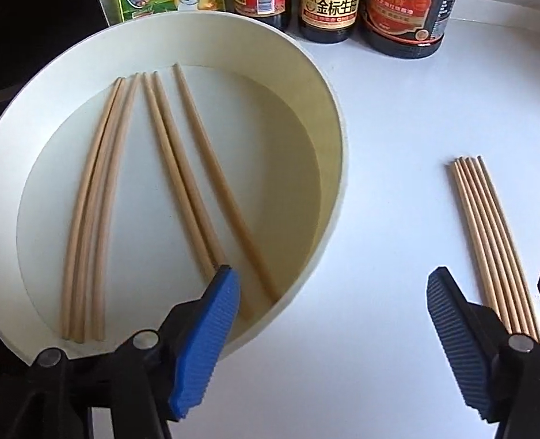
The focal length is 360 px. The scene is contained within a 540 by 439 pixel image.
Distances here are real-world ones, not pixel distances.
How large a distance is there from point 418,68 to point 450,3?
8.3cm

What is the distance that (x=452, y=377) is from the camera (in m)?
0.207

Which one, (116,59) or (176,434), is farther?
(116,59)

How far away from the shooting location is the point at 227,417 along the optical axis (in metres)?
0.209

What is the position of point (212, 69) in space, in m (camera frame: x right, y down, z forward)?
(-0.058, -0.137, 0.306)

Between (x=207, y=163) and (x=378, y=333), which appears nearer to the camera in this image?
(x=378, y=333)

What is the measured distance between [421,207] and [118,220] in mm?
235

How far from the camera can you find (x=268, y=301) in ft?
0.717

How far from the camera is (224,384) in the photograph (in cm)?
21.9

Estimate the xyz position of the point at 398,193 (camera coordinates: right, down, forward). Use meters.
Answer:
(0.103, -0.020, 0.271)

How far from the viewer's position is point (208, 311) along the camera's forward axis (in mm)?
99

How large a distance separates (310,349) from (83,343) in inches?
6.17

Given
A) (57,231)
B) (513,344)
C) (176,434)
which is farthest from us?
(57,231)

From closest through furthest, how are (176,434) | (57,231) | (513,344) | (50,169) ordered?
(513,344) → (176,434) → (57,231) → (50,169)

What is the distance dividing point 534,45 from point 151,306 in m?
0.564

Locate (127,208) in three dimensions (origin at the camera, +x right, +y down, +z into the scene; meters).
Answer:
(-0.108, -0.006, 0.252)

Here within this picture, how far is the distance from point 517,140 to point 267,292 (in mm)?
287

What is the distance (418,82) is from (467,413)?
314 millimetres

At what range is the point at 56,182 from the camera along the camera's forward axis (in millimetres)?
266

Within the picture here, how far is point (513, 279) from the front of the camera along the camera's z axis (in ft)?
0.745

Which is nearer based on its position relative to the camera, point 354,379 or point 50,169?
point 354,379

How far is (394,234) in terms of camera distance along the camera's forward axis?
25.7cm

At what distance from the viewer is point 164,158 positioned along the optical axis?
26.8cm
